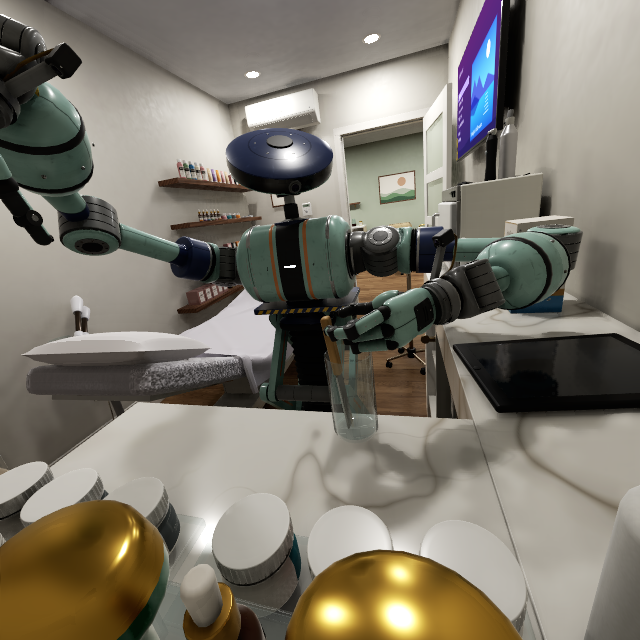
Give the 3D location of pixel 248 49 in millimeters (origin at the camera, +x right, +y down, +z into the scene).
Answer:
(-596, -2255, 2488)

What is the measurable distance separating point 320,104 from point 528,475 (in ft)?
12.778

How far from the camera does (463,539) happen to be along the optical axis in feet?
0.735

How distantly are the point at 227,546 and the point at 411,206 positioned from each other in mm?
7462

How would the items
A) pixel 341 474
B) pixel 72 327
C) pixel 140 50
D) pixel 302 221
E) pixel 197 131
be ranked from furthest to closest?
pixel 197 131, pixel 140 50, pixel 72 327, pixel 302 221, pixel 341 474

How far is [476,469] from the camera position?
1.198ft

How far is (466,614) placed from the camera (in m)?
0.100

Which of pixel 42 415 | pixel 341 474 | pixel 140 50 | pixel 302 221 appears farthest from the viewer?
pixel 140 50

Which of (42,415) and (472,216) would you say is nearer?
(472,216)

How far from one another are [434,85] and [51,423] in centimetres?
415.4

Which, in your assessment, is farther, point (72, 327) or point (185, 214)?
point (185, 214)

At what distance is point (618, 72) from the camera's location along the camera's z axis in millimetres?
658

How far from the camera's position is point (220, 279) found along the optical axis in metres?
0.841

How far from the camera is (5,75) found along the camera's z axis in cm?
29.7

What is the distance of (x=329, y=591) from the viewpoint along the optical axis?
0.368 feet

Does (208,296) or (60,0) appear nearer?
(60,0)

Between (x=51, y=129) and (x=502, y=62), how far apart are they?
149.5cm

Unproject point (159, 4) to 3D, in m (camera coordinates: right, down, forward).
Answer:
(-1.009, -1.984, 1.877)

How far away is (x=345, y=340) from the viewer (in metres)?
0.371

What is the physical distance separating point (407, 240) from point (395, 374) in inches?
70.44

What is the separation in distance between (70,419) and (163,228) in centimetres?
156.0

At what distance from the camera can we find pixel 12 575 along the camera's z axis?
13.0 centimetres

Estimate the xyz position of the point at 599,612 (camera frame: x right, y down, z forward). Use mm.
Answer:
(158, 165, 168)
